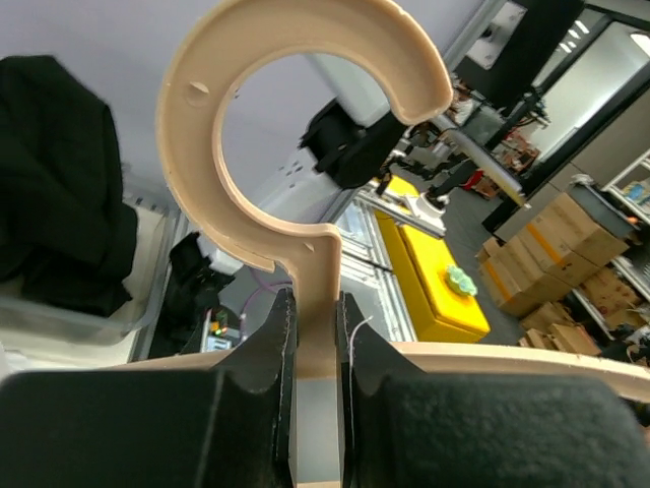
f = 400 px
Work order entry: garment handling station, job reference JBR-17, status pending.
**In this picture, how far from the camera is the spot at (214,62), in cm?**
9.3 cm.

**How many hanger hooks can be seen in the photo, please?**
Just one

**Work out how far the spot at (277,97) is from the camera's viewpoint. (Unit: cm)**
71.6 cm.

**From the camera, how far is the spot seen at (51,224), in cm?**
44.7 cm.

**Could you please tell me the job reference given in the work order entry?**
The job reference is JBR-17.

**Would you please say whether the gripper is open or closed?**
The gripper is closed around the neck of the tan hanger.

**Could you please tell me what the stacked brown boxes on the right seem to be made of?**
Cardboard

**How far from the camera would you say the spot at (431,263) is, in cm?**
249.3 cm.

